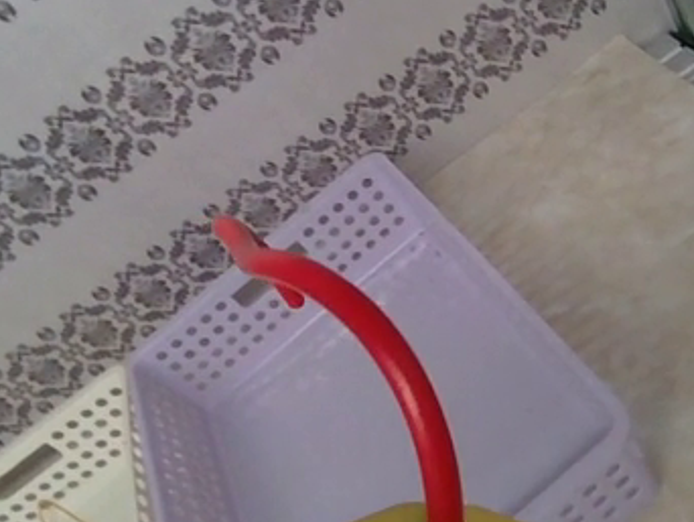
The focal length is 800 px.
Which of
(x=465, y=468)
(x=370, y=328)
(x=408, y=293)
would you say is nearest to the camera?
(x=370, y=328)

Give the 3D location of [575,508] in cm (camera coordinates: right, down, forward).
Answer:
(10.9, 11.8, 37.4)

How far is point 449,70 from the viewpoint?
2.118ft

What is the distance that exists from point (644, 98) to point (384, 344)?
59.4 cm

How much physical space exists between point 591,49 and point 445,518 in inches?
25.92

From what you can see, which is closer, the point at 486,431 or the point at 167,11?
the point at 486,431

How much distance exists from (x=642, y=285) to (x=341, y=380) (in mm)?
229

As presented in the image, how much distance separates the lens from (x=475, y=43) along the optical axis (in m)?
0.637

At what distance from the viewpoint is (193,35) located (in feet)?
1.932

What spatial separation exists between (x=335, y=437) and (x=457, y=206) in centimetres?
21.3

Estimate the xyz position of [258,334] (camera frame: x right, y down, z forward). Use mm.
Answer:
(-69, 58, 652)

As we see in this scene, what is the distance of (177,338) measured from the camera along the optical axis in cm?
63.4

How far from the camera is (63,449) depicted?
26.01 inches

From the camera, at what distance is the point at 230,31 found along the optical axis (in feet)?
1.946

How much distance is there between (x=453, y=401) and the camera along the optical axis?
1.727ft

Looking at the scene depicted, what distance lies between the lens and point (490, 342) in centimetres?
53.7

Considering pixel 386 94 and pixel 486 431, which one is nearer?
pixel 486 431

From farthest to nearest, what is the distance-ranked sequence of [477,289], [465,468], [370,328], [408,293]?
[408,293], [477,289], [465,468], [370,328]

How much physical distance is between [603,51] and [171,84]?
35.7 centimetres

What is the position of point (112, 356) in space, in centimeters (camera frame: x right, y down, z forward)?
(-20.5, 8.4, 73.3)

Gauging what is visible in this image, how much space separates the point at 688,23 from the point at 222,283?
0.438m

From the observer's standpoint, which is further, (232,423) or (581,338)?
(232,423)

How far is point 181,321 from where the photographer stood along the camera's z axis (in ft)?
2.062
